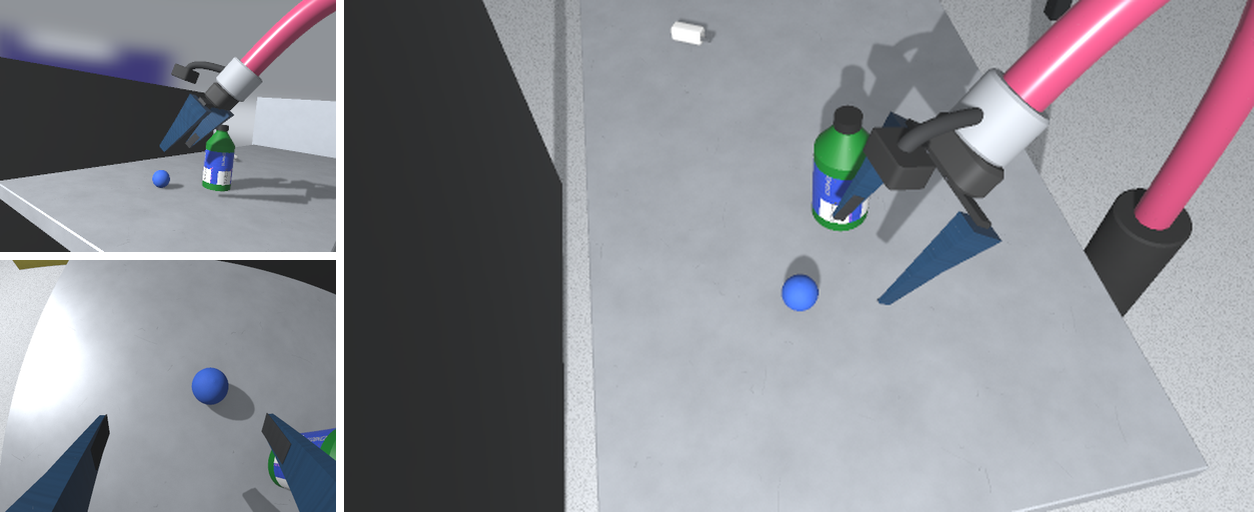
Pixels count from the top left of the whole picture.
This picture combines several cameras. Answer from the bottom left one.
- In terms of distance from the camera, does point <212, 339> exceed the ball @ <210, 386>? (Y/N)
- Y
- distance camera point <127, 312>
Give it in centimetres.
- 27.0 cm
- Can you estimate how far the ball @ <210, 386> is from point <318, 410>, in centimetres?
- 17.0 cm
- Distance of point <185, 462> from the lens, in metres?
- 0.221 m
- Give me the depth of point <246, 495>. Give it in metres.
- 0.210 m
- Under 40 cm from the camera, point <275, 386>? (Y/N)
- Y
